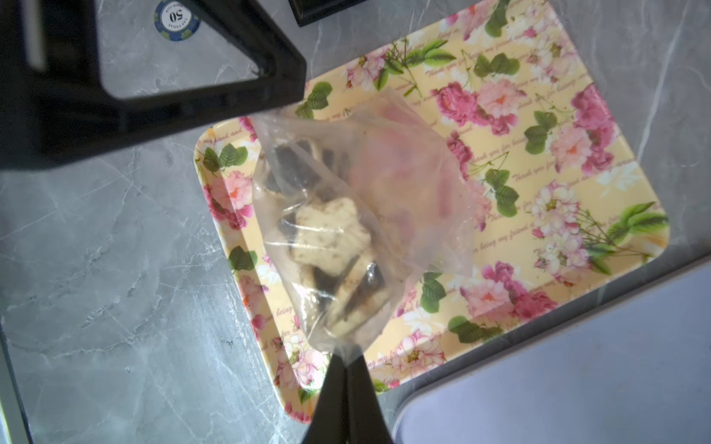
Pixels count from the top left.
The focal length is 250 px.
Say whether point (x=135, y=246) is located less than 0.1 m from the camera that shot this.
No
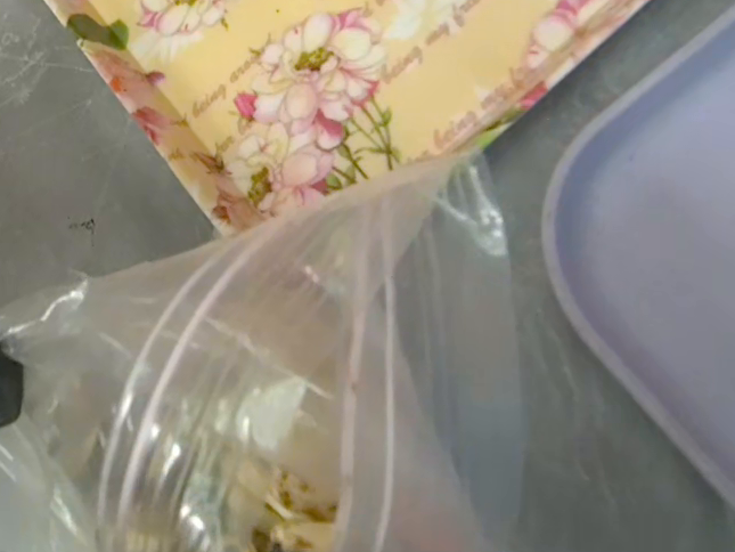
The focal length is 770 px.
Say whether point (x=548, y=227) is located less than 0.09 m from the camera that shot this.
No
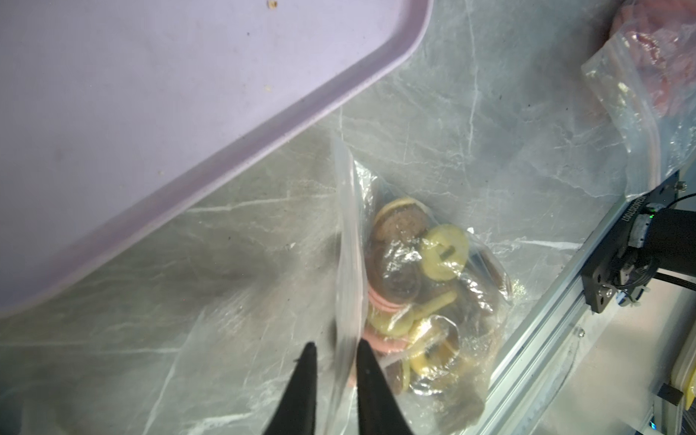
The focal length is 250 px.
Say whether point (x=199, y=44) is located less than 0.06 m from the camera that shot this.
No
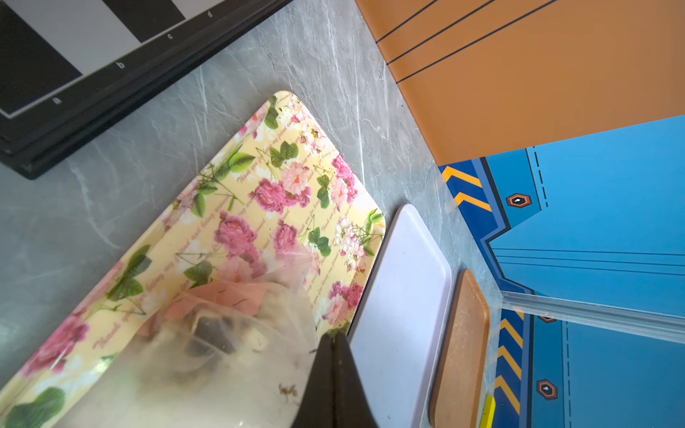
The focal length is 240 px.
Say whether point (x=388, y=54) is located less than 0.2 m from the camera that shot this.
No
